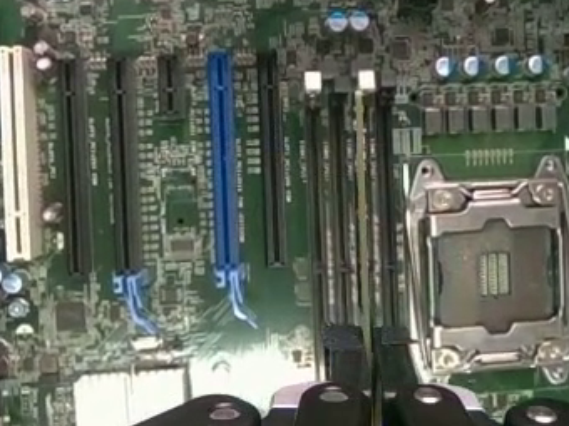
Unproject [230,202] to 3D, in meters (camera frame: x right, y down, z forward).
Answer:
(-0.022, -0.005, 0.281)

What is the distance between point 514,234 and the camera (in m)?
0.286

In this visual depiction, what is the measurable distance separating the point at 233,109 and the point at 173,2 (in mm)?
52

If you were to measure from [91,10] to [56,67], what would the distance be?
1.11 inches

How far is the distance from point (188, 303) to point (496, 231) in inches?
5.39

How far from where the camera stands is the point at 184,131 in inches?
11.15

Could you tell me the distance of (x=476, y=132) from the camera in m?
0.284

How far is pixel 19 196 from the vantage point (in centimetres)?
27.3

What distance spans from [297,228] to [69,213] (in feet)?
0.307

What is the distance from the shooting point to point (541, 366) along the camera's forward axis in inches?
11.57

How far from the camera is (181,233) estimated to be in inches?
11.32

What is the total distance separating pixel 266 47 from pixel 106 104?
0.236 ft

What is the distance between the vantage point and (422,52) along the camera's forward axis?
28.0 cm

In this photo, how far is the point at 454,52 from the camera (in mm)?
281

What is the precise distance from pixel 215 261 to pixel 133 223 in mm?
38

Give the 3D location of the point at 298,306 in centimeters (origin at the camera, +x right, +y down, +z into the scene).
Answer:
(0.7, 4.0, 29.1)

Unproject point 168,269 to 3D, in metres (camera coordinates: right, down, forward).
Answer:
(-0.049, 0.024, 0.289)

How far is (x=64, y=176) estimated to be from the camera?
28.3 centimetres
